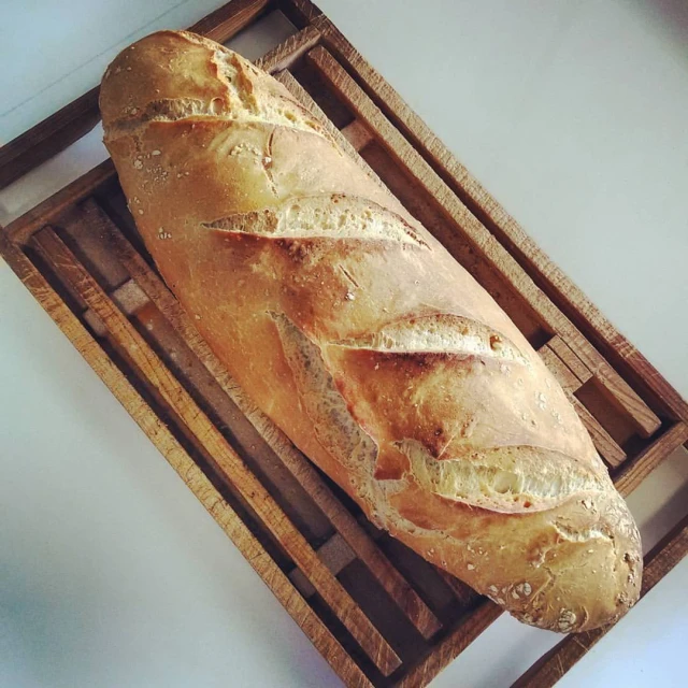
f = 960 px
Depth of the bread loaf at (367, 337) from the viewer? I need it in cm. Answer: Depth: 43.4 cm.
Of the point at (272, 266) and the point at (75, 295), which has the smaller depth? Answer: Pretty sure it's the point at (272, 266).
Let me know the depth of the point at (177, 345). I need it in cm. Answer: Approximately 51.2 cm.
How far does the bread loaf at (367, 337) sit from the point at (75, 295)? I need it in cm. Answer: Around 17.4 cm.
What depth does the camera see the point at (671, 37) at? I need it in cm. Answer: The camera is 58.7 cm from the point at (671, 37).
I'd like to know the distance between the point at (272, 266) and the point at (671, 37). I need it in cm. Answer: Close to 31.3 cm.
